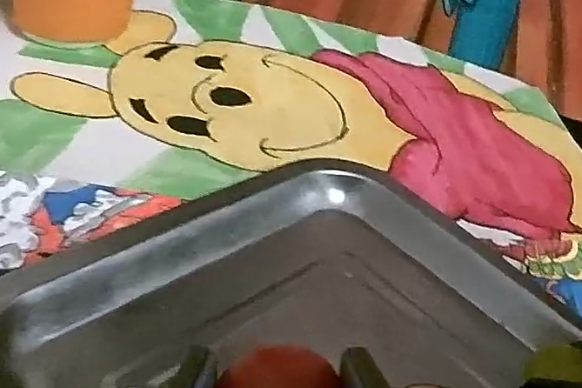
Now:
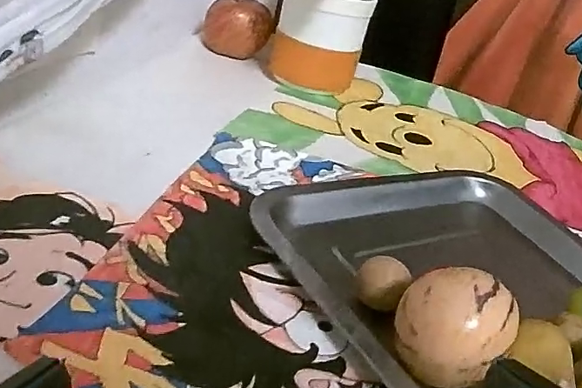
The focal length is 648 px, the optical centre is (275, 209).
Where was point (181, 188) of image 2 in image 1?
out of view
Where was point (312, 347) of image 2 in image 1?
out of view
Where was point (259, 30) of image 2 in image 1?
out of view
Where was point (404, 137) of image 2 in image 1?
[209, 97]
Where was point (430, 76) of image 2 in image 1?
out of view
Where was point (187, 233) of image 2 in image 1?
out of view
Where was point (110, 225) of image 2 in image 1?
out of view
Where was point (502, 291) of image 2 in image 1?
out of view
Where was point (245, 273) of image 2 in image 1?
out of view
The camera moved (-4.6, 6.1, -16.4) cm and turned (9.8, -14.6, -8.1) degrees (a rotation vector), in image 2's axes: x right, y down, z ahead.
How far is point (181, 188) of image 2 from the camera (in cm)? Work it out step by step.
In image 1: out of view, so can't triangulate
Depth ~ 37.1 cm
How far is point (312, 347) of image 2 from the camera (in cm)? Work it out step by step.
In image 1: out of view, so can't triangulate
Depth ~ 27.7 cm
